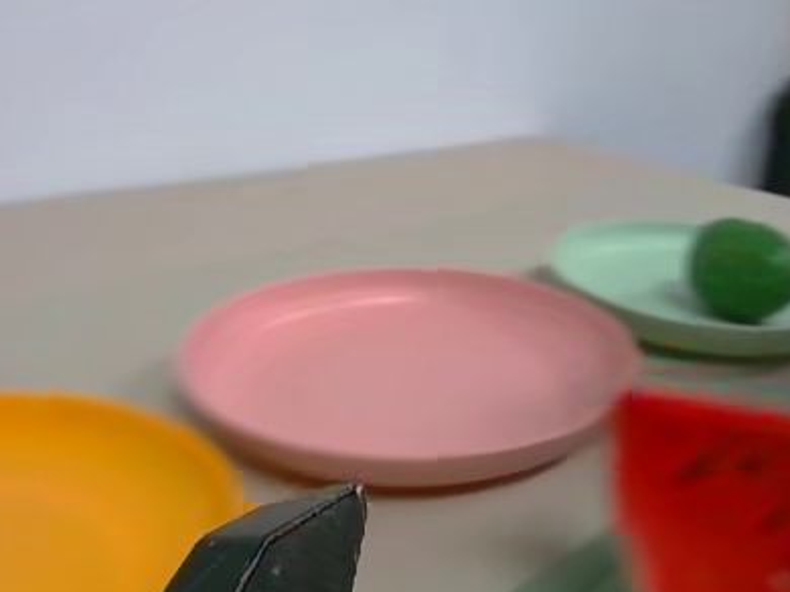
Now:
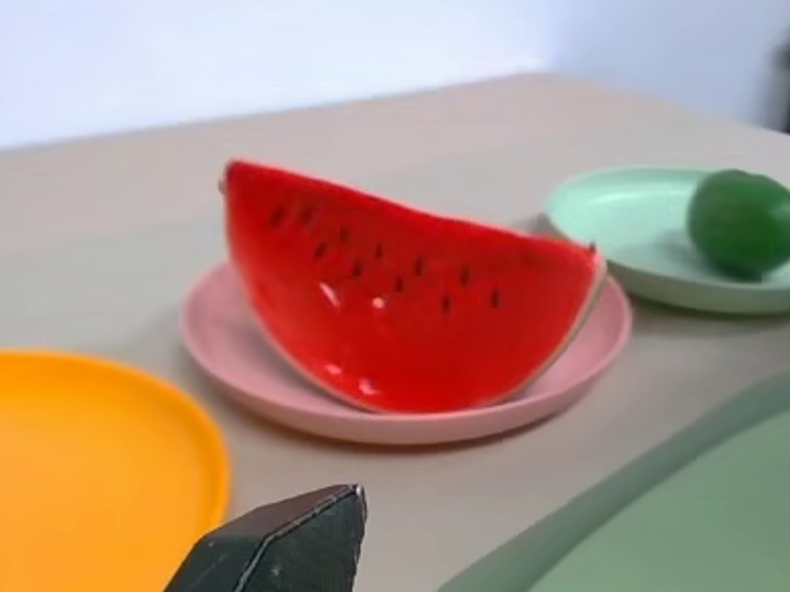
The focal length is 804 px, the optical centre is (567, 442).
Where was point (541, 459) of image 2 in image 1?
[555, 497]
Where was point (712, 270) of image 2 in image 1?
[711, 315]
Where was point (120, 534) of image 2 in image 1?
[121, 575]
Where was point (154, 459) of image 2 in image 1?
[157, 499]
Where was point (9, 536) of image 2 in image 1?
[2, 578]
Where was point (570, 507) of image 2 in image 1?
[588, 544]
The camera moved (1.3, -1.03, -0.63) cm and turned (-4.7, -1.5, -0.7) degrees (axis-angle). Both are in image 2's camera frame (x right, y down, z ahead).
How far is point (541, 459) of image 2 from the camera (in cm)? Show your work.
In image 1: (555, 497)
Lens distortion: small
Without the rotation = (555, 497) rotated by (4.7, 1.5, 0.7) degrees = (576, 431)
Parallax in x = 576 - 541 = 35 px
Pixels from centre = 576 - 567 = 9 px
Depth = (focal length · move right - pixels from centre · move ahead) / parallax = (804 · 1.3 - 9 · (-0.63)) / 35 = (1045.2 - (-5.67)) / 35 = 1050.87 / 35 = 30.0 cm
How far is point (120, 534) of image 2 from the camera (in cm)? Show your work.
In image 1: (121, 575)
Lens distortion: small
Without the rotation = (121, 575) rotated by (4.7, 1.5, 0.7) degrees = (151, 501)
Parallax in y = 501 - 534 = -33 px
Pixels from centre = 501 - 442 = 59 px
Depth = (focal length · move down - pixels from centre · move ahead) / parallax = (804 · (-1.03) - 59 · (-0.63)) / (-33) = (-828.12 - (-37.17)) / (-33) = -790.95 / (-33) = 24.0 cm
